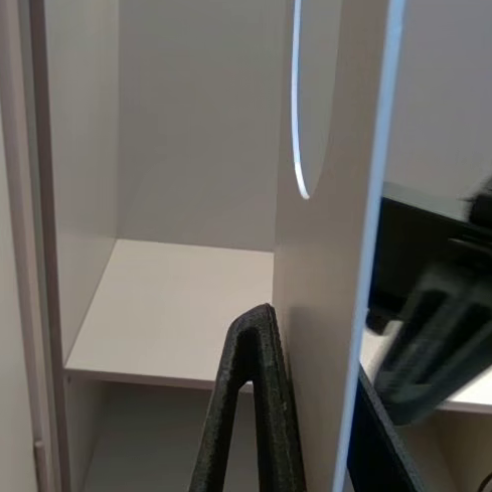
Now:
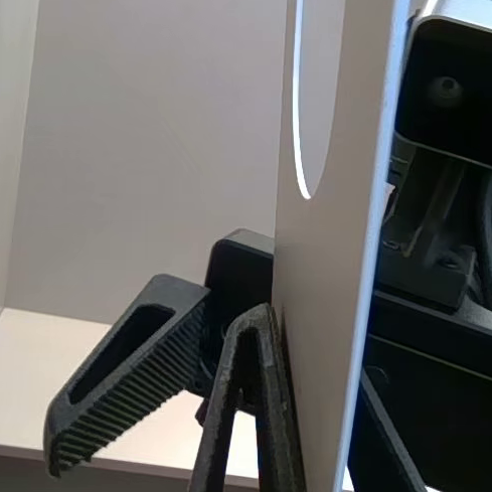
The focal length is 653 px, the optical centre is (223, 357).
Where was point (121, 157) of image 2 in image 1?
[217, 80]
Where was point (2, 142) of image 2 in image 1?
[100, 83]
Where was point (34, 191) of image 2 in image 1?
[137, 124]
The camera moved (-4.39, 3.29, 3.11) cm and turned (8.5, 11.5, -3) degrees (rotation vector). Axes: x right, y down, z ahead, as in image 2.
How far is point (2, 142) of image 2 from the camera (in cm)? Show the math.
Match in image 1: (100, 83)
Lens distortion: small
Corrected for the turn = (100, 83) rotated by (-8.5, -11.5, 3) degrees = (-20, 170)
Disparity in y = 170 - 142 = 28 px
Pixels from centre = 170 - 357 = -187 px
Depth = (focal length * move down - pixels from centre * move ahead) / disparity = (653 * 3.29 - (-187) * 3.11) / 28 = (2148.37 - (-581.57)) / 28 = 2729.94 / 28 = 97.5 cm
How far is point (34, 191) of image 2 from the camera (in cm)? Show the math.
Match in image 1: (137, 124)
Lens distortion: small
Corrected for the turn = (137, 124) rotated by (-8.5, -11.5, 3) degrees = (15, 213)
Disparity in y = 213 - 191 = 22 px
Pixels from centre = 213 - 357 = -144 px
Depth = (focal length * move down - pixels from centre * move ahead) / disparity = (653 * 3.29 - (-144) * 3.11) / 22 = (2148.37 - (-447.84)) / 22 = 2596.21 / 22 = 118.0 cm
